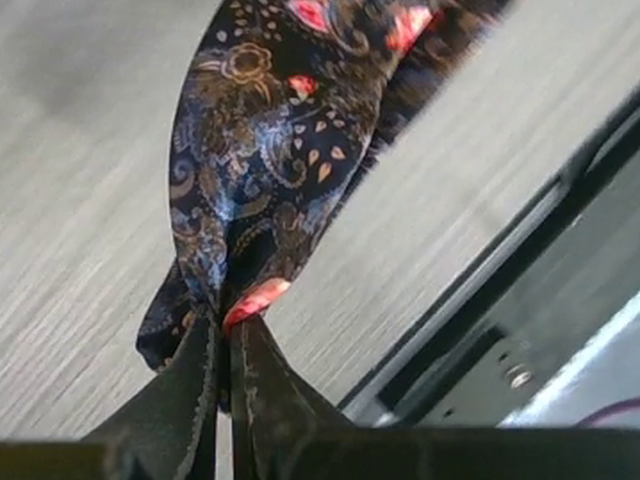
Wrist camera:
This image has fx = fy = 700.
### which one is more distant pixel (164,411) or pixel (11,207)
Reply in plain English.
That's pixel (11,207).

### How far into the scene is pixel (548,57), counting from the camera? Reply in plain English.
Roughly 11.0 inches from the viewpoint.

### Could you tell me how far apart pixel (164,411) and pixel (259,93) really are? Reply in plain English.
2.6 inches or so.

### Please give distance of pixel (548,57) from pixel (403,181). Reply in plain English.
Approximately 2.9 inches.

